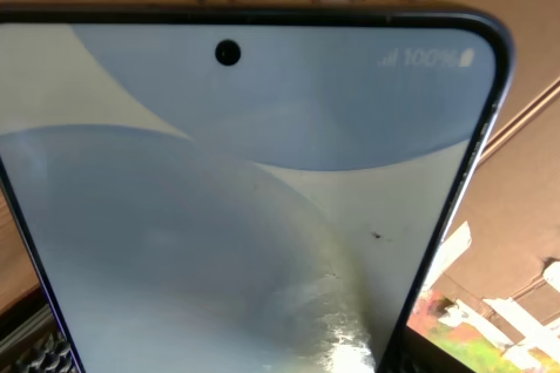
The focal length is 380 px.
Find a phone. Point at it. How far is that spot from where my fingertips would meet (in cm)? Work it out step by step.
Where the fingertips would meet: at (231, 338), depth ≈ 9.5 cm
Phone: at (233, 143), depth ≈ 6.0 cm
Ahead = object depth - fingertip depth = 6.0 - 9.5 = -3.5 cm
Right of the fingertips ≈ 0.1 cm
Down from the fingertips ≈ -4.3 cm
Total distance = √(ahead² + right² + down²) = √((-3.5)² + 0.1² + (-4.3)²) = 5.5 cm
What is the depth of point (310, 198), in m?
0.064
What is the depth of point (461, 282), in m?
0.966
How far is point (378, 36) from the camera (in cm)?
5.1
